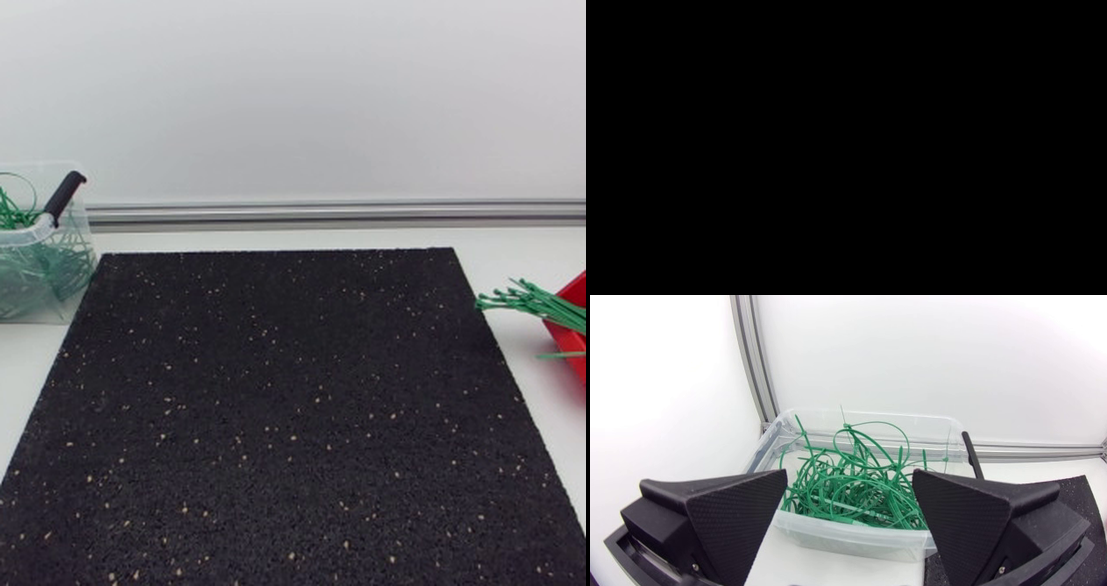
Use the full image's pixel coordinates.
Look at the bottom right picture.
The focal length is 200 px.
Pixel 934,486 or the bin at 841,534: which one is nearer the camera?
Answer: Pixel 934,486, by the look of it.
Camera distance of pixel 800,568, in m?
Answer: Maybe 0.273m.
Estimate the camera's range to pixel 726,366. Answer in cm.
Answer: 31.3cm from the camera.
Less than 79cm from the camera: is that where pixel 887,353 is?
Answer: Yes.
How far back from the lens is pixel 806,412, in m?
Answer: The depth is 0.309m.
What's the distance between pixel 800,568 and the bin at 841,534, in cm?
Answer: About 18.9cm, straight-line.
